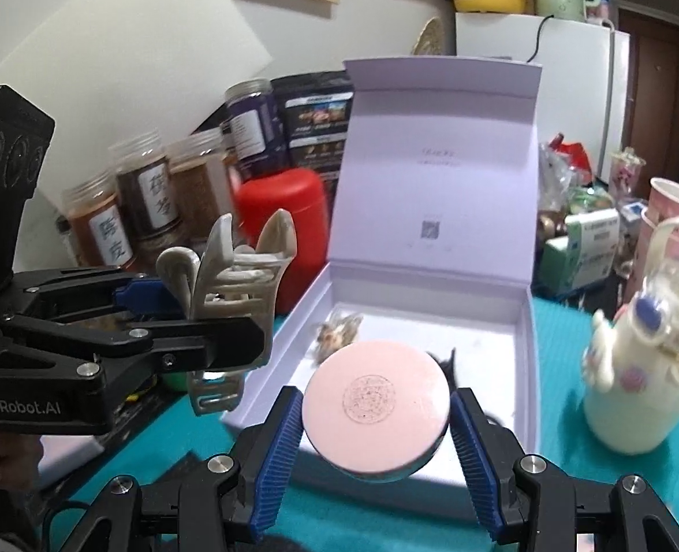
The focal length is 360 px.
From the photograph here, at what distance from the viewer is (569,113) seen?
74.9 cm

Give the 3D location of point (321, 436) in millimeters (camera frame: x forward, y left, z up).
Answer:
(102, 6, -49)

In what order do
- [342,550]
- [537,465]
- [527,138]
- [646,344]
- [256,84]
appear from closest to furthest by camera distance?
[537,465] → [646,344] → [342,550] → [527,138] → [256,84]

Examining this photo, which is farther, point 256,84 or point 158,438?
point 256,84

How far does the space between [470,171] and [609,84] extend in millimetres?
750

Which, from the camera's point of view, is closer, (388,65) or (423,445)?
(423,445)

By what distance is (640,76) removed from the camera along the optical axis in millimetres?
2074

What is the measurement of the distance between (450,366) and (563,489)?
0.250 meters

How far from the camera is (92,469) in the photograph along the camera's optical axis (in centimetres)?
25.2

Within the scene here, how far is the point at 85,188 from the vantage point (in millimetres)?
267

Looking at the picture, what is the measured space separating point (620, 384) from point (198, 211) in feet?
1.244

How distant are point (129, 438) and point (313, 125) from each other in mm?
416

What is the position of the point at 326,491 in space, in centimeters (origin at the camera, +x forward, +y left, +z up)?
(23.3, 1.3, -16.0)

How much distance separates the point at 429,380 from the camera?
107 mm

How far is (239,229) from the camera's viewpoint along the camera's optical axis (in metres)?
0.350

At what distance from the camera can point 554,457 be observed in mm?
220

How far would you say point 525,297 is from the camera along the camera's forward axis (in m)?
0.323

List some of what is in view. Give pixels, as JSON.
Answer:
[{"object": "white fridge", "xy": [548, 81]}]
